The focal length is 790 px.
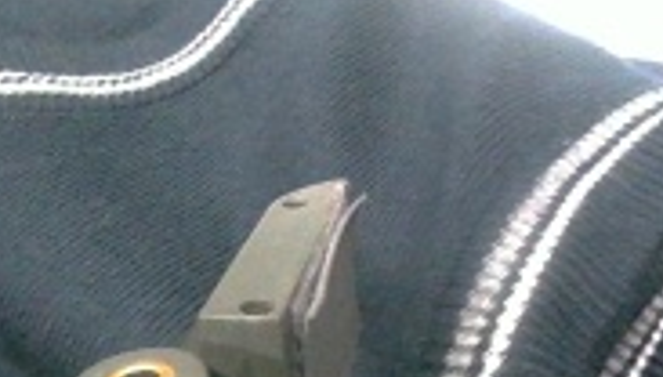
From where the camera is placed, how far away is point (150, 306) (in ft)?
0.453

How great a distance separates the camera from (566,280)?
11.2 centimetres

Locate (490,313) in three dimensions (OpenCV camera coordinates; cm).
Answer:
(2.3, 1.8, 10.9)

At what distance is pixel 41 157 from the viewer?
169 mm

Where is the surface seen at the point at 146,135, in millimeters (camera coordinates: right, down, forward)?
(-37, -11, 173)

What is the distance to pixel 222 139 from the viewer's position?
0.171 meters

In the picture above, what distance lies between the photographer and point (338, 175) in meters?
0.159

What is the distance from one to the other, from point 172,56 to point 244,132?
0.029 meters

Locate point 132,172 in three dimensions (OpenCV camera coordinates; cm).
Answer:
(-3.9, -0.3, 16.7)

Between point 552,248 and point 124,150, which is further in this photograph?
point 124,150

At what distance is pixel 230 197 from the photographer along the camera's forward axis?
160 millimetres

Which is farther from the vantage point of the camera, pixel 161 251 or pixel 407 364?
pixel 161 251

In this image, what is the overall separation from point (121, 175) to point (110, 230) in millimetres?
16

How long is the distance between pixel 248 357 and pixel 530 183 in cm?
6.9

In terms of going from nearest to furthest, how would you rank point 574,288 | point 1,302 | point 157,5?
point 574,288, point 1,302, point 157,5

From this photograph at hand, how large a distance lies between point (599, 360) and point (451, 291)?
0.024 m

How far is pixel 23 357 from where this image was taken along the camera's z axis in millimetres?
139

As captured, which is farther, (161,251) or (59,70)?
(59,70)

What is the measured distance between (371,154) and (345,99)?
16mm

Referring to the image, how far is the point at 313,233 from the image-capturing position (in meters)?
0.093

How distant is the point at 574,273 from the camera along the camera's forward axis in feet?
0.369

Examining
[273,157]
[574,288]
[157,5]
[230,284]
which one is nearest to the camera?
[230,284]

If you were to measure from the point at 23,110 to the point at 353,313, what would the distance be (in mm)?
104
